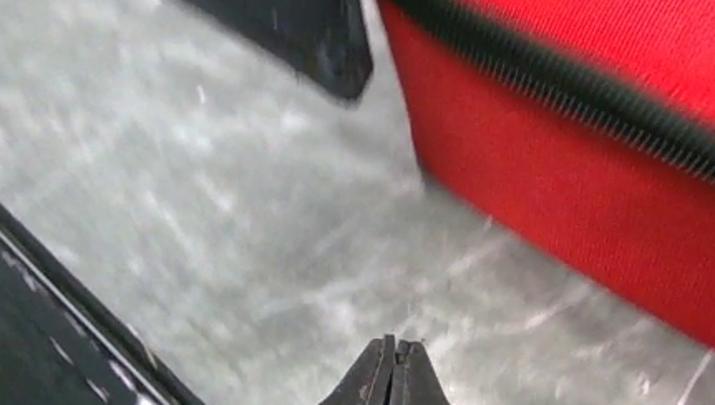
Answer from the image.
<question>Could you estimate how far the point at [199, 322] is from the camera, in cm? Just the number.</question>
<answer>24.1</answer>
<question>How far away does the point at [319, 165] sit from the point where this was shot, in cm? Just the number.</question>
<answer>26.3</answer>
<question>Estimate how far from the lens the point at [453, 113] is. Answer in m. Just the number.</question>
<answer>0.189</answer>
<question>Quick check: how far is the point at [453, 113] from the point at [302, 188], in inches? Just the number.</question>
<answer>3.3</answer>
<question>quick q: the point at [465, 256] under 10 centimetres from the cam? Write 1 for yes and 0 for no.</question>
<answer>0</answer>
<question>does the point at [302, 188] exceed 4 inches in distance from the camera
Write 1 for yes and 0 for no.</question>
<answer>1</answer>
